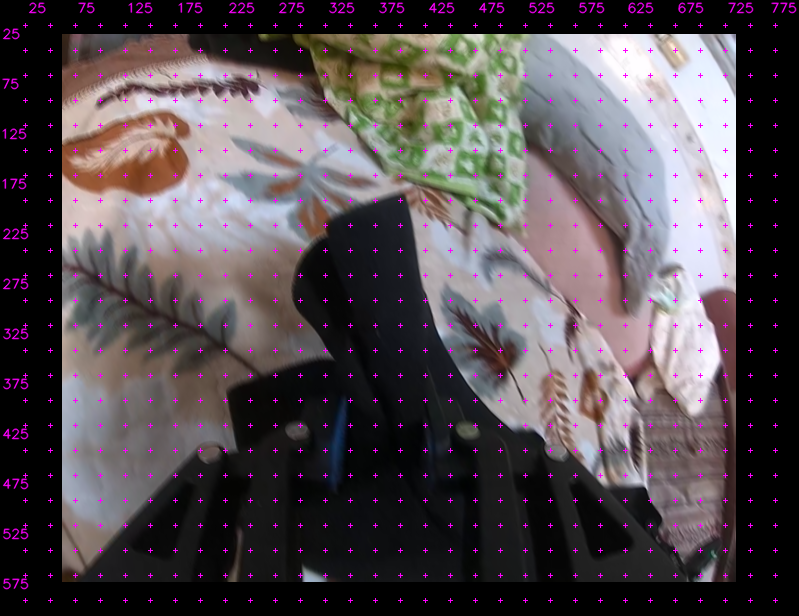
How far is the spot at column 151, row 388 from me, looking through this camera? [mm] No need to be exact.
111 mm.
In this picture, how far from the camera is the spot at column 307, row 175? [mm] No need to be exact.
251 mm.
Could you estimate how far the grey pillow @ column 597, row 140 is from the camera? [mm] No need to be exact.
352 mm.
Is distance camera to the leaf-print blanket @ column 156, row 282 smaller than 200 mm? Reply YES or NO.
YES.
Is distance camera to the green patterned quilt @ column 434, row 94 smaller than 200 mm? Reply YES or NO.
NO.
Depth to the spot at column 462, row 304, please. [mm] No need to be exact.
310 mm.
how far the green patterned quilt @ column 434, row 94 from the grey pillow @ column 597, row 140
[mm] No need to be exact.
293 mm.
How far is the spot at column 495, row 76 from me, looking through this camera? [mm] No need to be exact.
307 mm.
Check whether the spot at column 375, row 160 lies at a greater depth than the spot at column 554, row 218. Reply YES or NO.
NO.
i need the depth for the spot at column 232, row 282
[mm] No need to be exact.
167 mm.
